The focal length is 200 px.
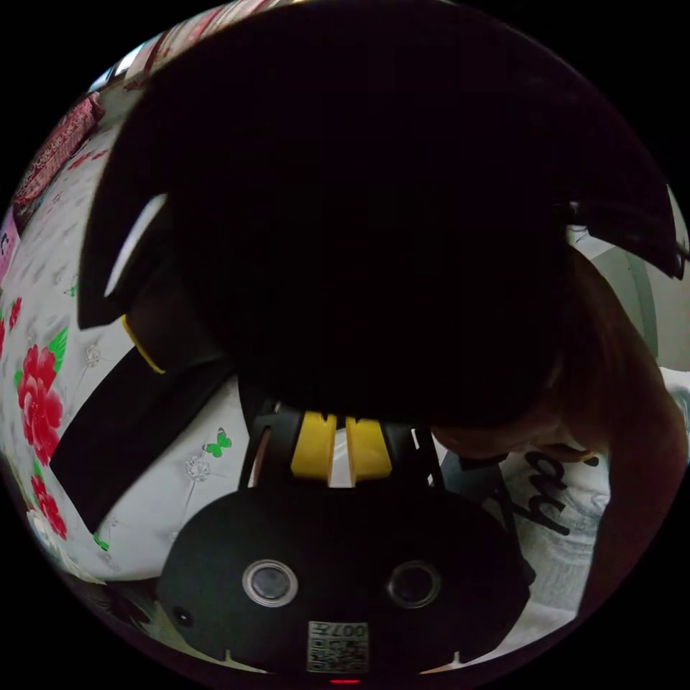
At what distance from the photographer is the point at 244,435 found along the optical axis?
0.242 m
